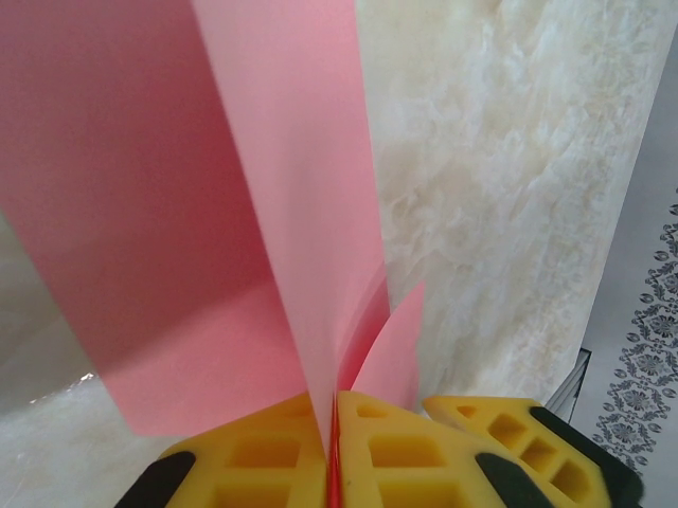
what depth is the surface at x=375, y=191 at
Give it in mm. 145 millimetres
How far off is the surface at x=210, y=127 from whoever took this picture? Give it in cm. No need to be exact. 9 centimetres
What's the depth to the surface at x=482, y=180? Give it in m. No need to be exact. 0.20 metres
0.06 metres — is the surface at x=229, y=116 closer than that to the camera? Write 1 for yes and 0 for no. 0
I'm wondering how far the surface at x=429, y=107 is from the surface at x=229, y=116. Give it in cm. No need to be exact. 9 centimetres
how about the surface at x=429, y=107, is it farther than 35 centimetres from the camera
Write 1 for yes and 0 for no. 0
